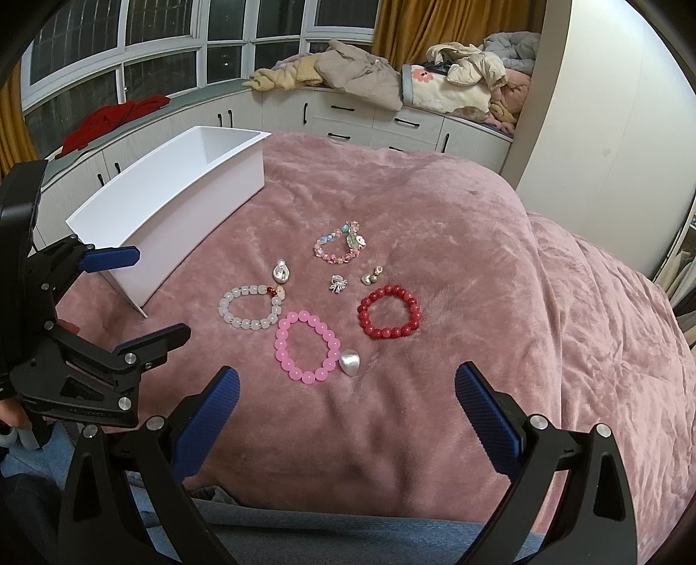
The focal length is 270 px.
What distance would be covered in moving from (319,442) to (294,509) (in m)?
0.067

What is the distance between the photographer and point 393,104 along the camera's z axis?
42.59 inches

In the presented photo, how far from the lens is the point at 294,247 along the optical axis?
0.336m

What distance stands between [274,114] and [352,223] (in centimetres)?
144.0

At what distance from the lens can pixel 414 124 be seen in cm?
116.7

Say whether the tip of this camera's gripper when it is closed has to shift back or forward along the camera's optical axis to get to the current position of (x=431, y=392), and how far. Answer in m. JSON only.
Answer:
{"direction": "forward", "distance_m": 0.067}

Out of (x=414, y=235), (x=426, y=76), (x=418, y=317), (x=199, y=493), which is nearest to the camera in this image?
(x=199, y=493)

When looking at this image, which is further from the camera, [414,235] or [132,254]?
[414,235]

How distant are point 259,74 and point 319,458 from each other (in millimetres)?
1811

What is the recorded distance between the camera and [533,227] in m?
0.459

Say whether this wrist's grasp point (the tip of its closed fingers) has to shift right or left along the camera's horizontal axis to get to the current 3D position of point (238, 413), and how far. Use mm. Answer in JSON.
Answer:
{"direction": "left", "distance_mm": 97}

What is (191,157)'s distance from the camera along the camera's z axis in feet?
1.258

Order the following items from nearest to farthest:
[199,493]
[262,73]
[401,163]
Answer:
[199,493], [401,163], [262,73]

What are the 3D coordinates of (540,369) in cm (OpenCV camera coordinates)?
(18.0, 7.5, 19.4)

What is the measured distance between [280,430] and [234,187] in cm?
32.0

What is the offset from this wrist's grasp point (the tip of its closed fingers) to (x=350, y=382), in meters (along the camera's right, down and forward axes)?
(0.001, 0.048, 0.099)

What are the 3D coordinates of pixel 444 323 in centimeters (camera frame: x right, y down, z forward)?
(9.1, 3.3, 23.9)

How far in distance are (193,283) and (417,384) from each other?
266mm

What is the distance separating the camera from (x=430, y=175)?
42.0 centimetres

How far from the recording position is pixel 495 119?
1.031 m

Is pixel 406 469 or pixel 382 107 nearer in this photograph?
pixel 406 469

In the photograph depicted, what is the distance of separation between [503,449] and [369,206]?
0.373 m

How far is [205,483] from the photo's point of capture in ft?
0.521

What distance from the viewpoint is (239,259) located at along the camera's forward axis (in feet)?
1.021

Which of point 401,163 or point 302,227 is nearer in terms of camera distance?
point 302,227

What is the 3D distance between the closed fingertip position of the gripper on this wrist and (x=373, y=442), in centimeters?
10.1

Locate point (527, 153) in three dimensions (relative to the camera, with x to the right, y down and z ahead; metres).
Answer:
(0.750, -0.565, 0.821)
